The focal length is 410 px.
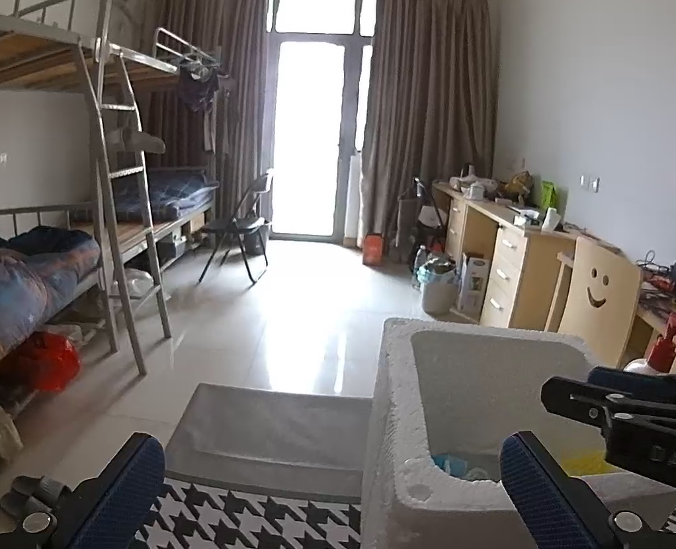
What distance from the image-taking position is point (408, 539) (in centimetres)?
14.6

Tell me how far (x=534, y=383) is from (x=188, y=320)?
2194mm

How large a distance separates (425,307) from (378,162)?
5.082 ft

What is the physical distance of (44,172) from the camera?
2.295 meters

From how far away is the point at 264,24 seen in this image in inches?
124.84

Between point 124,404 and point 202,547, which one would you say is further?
point 124,404

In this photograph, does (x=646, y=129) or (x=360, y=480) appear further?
(x=646, y=129)

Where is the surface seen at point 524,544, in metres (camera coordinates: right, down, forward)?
(0.088, 0.123, 0.144)

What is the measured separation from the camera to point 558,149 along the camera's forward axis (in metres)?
2.334

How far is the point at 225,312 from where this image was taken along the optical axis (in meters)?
2.380

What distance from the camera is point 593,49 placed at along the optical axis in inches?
70.86

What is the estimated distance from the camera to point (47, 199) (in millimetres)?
2378

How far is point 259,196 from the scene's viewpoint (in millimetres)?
3292

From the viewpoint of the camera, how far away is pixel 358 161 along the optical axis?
12.169 ft

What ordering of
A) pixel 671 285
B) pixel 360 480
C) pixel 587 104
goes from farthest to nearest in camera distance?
pixel 587 104 → pixel 671 285 → pixel 360 480

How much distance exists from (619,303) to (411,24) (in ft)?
10.567

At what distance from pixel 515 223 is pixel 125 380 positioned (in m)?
1.946

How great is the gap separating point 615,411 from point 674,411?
0.027 metres

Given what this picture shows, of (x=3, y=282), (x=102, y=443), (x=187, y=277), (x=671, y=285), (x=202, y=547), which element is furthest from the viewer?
(x=187, y=277)

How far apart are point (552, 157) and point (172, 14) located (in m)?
3.487

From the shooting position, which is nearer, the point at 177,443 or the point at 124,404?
the point at 177,443

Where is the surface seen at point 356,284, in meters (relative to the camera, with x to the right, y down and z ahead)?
(0.138, 0.070, 2.995)

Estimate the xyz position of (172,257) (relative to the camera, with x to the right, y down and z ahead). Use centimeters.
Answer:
(-123.1, -14.4, 288.2)
